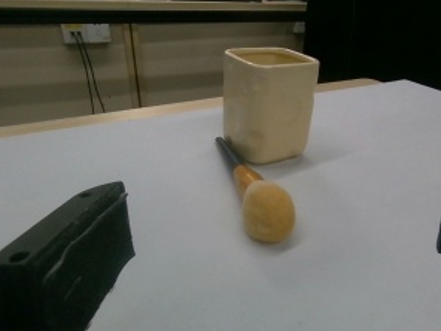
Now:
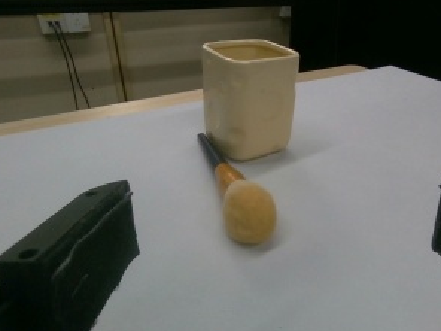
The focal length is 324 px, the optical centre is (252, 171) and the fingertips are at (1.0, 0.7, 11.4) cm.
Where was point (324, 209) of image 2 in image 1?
[341, 212]
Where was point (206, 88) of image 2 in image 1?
[226, 92]
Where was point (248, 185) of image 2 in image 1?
[268, 185]
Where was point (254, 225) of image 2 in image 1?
[273, 224]
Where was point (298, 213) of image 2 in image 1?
[316, 216]
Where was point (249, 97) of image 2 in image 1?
[270, 101]
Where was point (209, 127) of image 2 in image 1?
[227, 131]
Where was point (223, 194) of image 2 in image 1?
[242, 194]
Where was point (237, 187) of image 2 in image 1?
[257, 186]
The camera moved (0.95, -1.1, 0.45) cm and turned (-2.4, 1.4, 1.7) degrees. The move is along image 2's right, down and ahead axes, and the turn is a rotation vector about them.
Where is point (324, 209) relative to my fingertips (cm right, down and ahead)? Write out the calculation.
Same point in image 1: (341, 212)
Lens distortion: small
Corrected for the turn = (341, 212) rotated by (2.4, -1.4, -1.7) degrees = (333, 196)
Parallax in y = 196 - 209 = -13 px
Pixels from centre = 196 - 171 = 25 px
Depth = (focal length * move down - pixels from centre * move ahead) / parallax = (324 * (-1.1) - 25 * 0.45) / (-13) = (-356.4 - 11.25) / (-13) = -367.65 / (-13) = 28.3 cm
Right of the camera = (x - centre x) * depth / focal length = (324 - 252) * 28.3 / 324 = 6.3 cm
Down from the camera = (y - centre y) * depth / focal length = (209 - 171) * 28.3 / 324 = 3.3 cm
From the fingertips = (right, down, depth) - fingertips = (6.3, 3.3, 28.3) - (1.0, 0.7, 11.4) = (5.3, 2.6, 16.9) cm
Between the fingers? no
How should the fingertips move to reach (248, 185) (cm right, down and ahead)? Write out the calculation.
Same point in image 1: (268, 185)
Lens distortion: small
Corrected for the turn = (268, 185) rotated by (2.4, -1.4, -1.7) degrees = (260, 171)
Parallax in y = 171 - 185 = -14 px
Pixels from centre = 171 - 171 = 0 px
Depth = (focal length * move down - pixels from centre * move ahead) / parallax = (324 * (-1.1) - 0 * 0.45) / (-14) = (-356.4 - 0) / (-14) = -356.4 / (-14) = 25.5 cm
Right of the camera = (x - centre x) * depth / focal length = (248 - 252) * 25.5 / 324 = -0.3 cm
Down from the camera = (y - centre y) * depth / focal length = (185 - 171) * 25.5 / 324 = 1.1 cm
From the fingertips = (right, down, depth) - fingertips = (-0.3, 1.1, 25.5) - (1.0, 0.7, 11.4) = (-1.3, 0.4, 14.1) cm
Between the fingers? no
